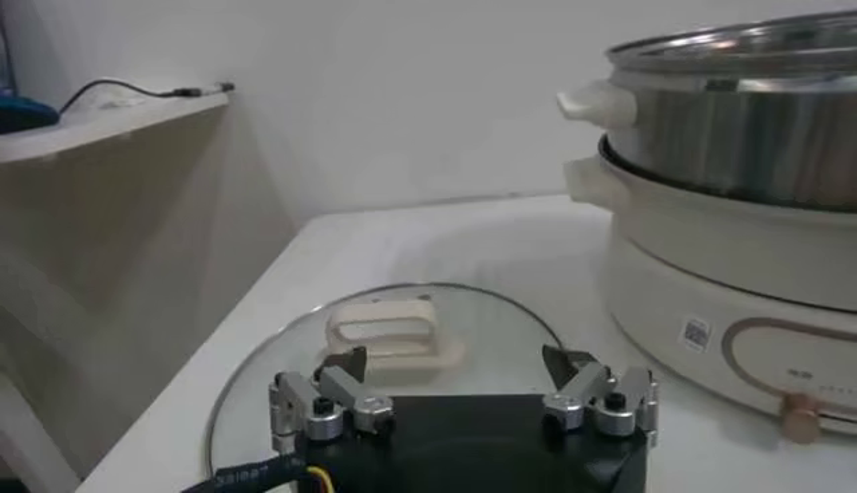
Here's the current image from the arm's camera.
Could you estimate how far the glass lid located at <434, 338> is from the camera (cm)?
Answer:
32.7
